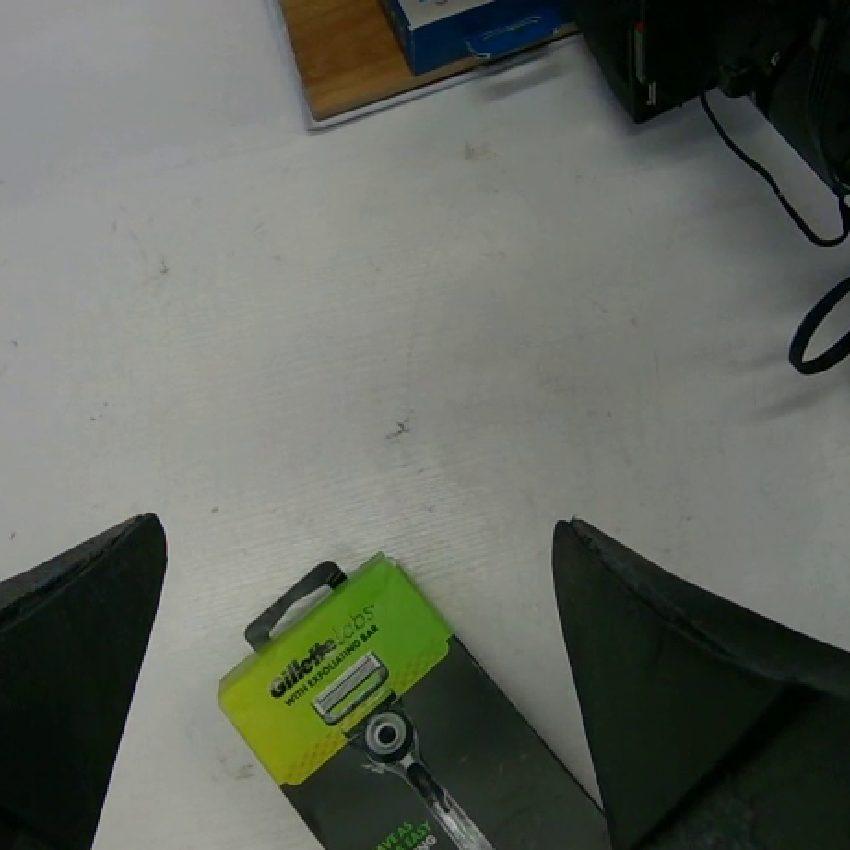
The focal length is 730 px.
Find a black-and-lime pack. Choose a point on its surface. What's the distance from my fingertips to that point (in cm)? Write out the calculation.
Where the fingertips would meet: at (360, 530), depth ≈ 14.9 cm
Black-and-lime pack: at (391, 742), depth ≈ 30.0 cm
Ahead = object depth − fingertip depth = 30.0 − 14.9 = 15.1 cm
Right of the fingertips ≈ 0.8 cm
Down from the fingertips ≈ 10.5 cm
Distance = √(ahead² + right² + down²) = √(15.1² + 0.8² + 10.5²) = 18.4 cm
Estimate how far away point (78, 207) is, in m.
0.44
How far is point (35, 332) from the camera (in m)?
0.42
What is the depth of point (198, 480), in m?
0.39
